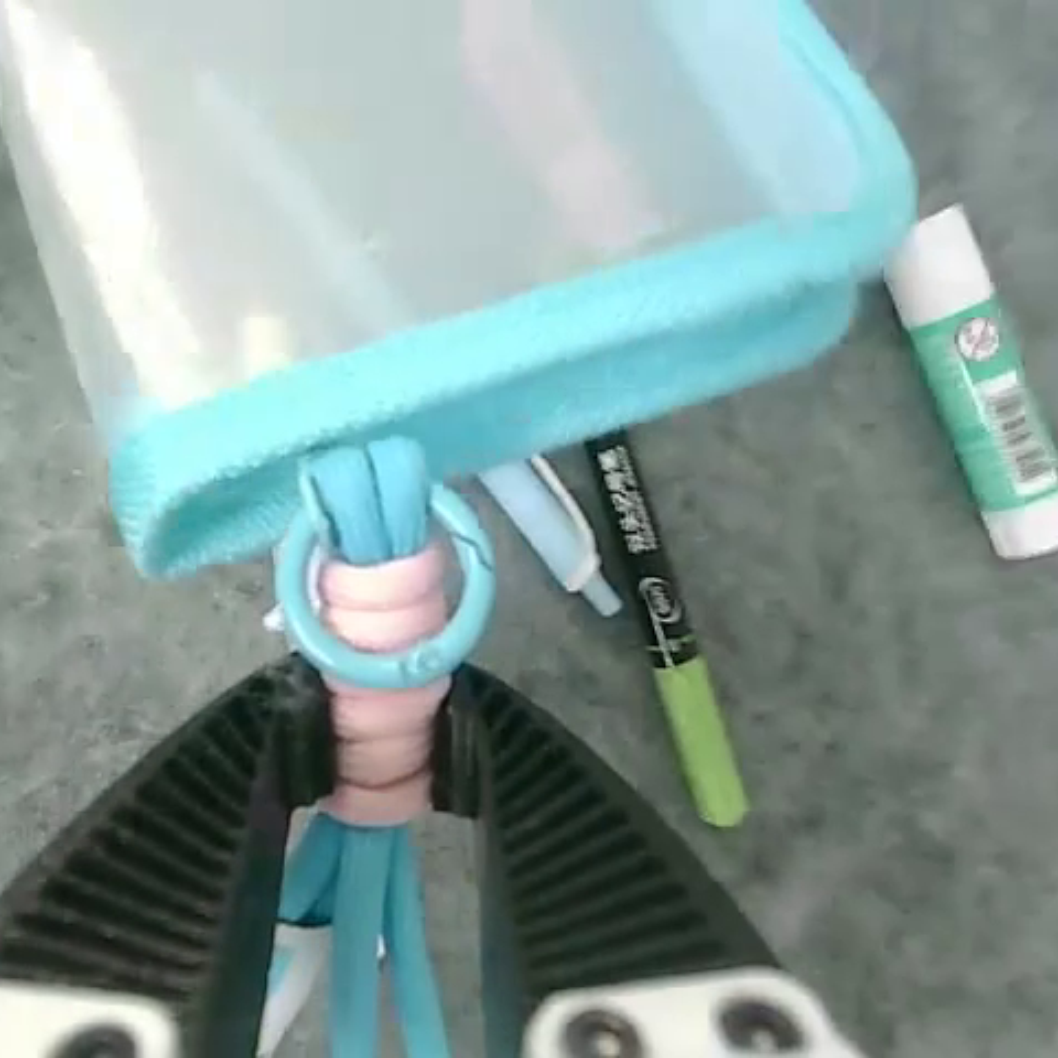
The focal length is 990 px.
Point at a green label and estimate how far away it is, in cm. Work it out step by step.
Pixel: (981, 384)
Endpoints: (955, 315), (1027, 500)
Apparent span = √((1027 - 955)² + (500 - 315)²) = 199 px
Actual span ≈ 4.7 cm
Distance = focal length × actual span / apparent span = 990 × 4.7 / 199 = 23.4 cm
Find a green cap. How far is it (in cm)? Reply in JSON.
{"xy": [704, 746], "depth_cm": 23.0}
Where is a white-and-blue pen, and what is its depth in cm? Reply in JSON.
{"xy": [547, 532], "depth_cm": 22.3}
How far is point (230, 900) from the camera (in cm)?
9.0
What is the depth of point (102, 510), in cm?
21.8
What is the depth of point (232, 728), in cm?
11.5
